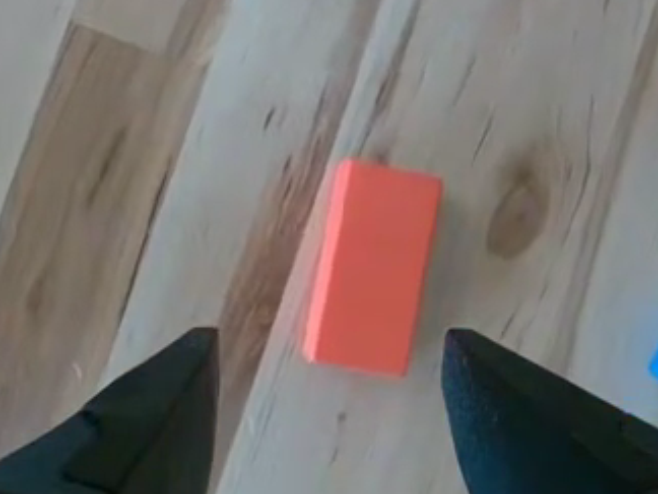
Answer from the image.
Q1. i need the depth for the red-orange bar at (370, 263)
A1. 191 millimeters

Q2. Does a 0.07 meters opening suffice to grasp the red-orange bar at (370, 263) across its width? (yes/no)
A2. Yes

